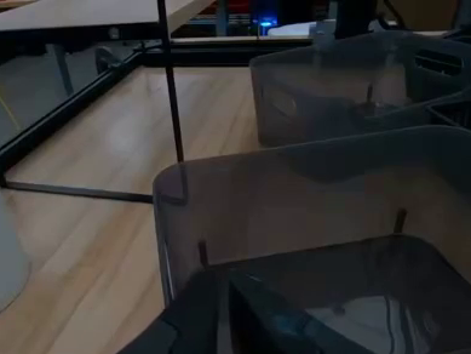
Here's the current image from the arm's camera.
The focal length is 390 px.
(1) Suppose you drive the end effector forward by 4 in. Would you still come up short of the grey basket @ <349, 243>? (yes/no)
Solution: Yes.
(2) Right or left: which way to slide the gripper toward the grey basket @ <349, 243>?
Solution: Right, judging by the image.
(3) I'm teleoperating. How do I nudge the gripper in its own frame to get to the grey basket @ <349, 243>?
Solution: The gripper should go 4.2 in right, 2.3 in down and 6.8 in forward.
